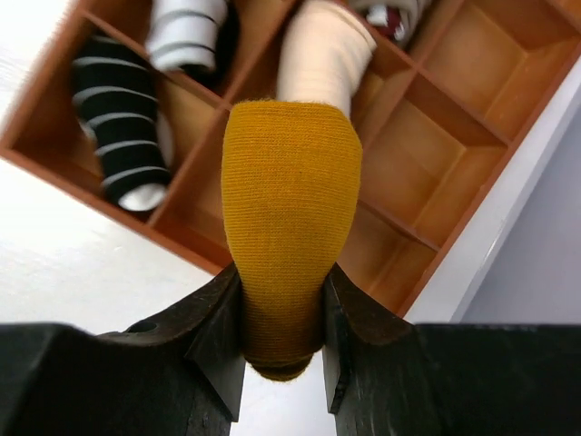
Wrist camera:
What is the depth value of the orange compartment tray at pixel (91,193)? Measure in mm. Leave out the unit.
202
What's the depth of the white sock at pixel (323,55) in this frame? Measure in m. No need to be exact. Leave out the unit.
0.20
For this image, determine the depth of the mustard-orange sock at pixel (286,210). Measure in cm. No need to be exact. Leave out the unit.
10
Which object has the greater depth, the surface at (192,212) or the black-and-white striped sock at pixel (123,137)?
surface at (192,212)
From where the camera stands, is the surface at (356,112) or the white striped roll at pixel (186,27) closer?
white striped roll at pixel (186,27)
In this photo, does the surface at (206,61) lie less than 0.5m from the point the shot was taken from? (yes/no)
yes
